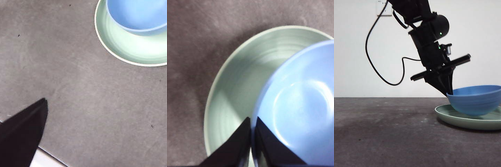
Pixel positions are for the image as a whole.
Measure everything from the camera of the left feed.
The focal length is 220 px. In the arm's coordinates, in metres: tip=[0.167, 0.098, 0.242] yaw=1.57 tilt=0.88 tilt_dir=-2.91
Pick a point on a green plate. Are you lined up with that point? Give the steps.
Green plate: pixel (163, 46)
Going straight down, the gripper lands at: (150, 140)
Error right in the picture ≈ 0.035 m
Error up in the picture ≈ 0.144 m
Picture right, in the arm's axes = (cos(yaw), sin(yaw)) = (cos(1.57), sin(1.57)) = (0.001, 1.000)
Picture up, in the arm's axes = (-sin(yaw), cos(yaw)) = (-1.000, 0.001)
Move = error right * picture right + error up * picture up = 0.035 * (0.001, 1.000) + 0.144 * (-1.000, 0.001) = (-0.144, 0.035) m
Goal = tip + move = (0.167, 0.098) + (-0.144, 0.035) = (0.023, 0.133) m
Distance to move = sqrt((-0.144)^2 + 0.035^2) = 0.148 m
Lined up (within 0.02 m)? 0.148 >= 0.02, so no
